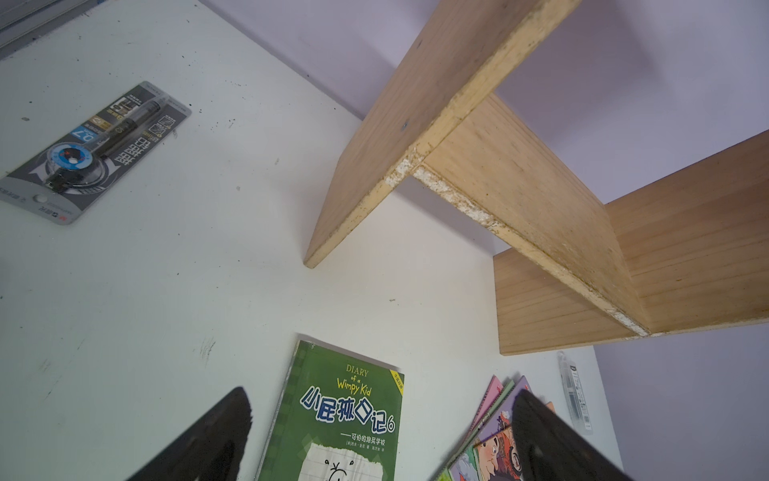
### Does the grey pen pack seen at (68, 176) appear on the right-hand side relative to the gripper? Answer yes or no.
No

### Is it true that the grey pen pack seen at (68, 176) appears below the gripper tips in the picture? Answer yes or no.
No.

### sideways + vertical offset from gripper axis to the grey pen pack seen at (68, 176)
Shift 29.1 cm left and 3.0 cm up.

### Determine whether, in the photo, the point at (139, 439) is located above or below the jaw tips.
The point at (139, 439) appears below the jaw tips in the photo.

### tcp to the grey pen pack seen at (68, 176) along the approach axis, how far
18.9 cm more.

